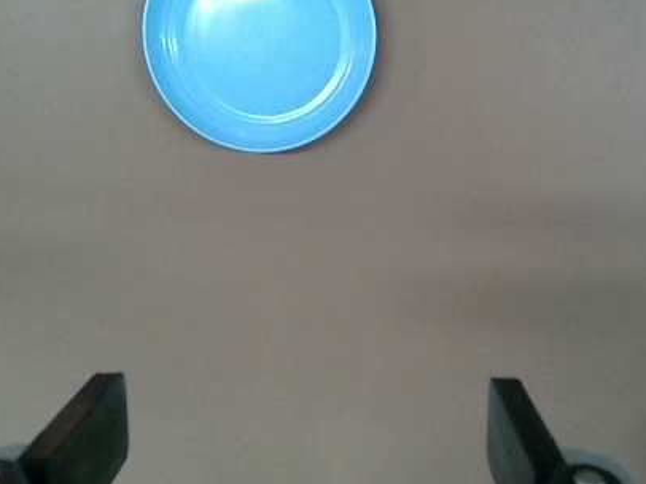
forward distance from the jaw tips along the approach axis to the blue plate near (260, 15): 39.2 cm
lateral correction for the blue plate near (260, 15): 6.7 cm left
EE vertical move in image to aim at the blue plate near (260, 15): Up
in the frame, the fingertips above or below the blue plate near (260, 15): Below
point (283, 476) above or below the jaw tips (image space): Below
